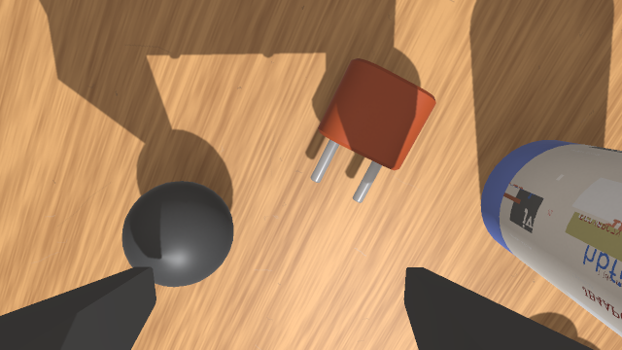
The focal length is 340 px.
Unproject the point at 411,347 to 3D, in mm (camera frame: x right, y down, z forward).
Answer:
(50, 85, 166)

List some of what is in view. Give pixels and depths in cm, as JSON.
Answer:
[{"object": "charger", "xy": [373, 120], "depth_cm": 11.8}, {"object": "ball", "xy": [178, 232], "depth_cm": 11.2}]

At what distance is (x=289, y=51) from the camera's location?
5.31 inches

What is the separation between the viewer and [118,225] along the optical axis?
150 millimetres

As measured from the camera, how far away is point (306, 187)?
0.148m

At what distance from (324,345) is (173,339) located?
73 mm

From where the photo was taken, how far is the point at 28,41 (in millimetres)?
133

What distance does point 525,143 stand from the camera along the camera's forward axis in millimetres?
144

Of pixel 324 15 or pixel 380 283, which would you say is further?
pixel 380 283

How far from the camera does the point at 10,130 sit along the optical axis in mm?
141

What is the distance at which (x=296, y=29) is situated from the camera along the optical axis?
13.3 cm

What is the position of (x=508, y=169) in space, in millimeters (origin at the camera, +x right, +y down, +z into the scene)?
(80, -2, 137)

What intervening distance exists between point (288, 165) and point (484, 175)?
0.281 feet

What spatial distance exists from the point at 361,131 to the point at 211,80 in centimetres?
6.5

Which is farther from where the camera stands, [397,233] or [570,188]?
[397,233]

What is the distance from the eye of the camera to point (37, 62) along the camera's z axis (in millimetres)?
135

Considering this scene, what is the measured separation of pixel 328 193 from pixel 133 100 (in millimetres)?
90
